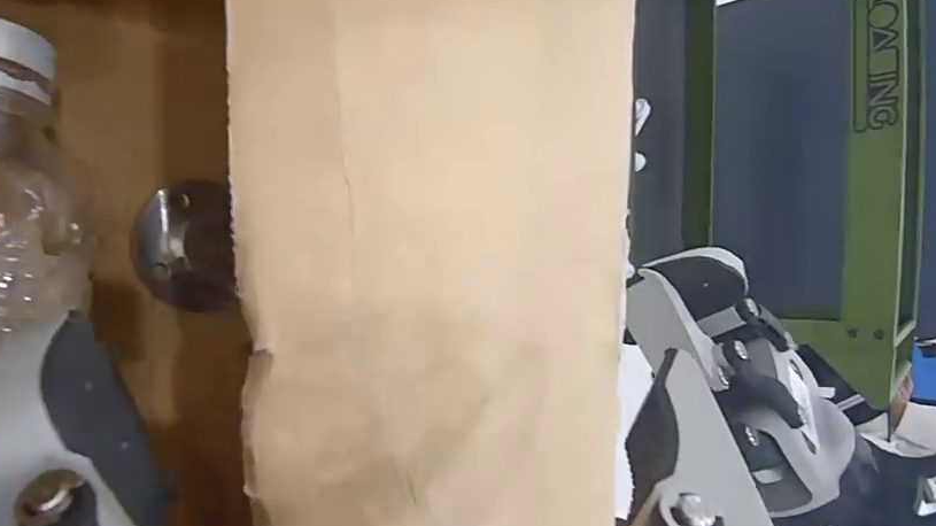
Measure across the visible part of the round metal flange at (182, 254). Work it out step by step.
True span ≈ 5.4 cm
Endpoints: (180, 183), (184, 309)
Apparent span = √((184 - 180)² + (309 - 183)²) = 126 px
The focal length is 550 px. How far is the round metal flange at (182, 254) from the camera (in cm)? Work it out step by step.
Depth = focal length × true span / apparent span = 550 × 5.4 / 126 = 23.6 cm
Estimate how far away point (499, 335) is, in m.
0.154
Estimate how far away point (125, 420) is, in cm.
10.3
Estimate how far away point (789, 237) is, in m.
1.042
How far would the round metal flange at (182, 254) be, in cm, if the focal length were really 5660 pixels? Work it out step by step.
Depth = focal length × true span / apparent span = 5660 × 5.4 / 126 = 242.6 cm
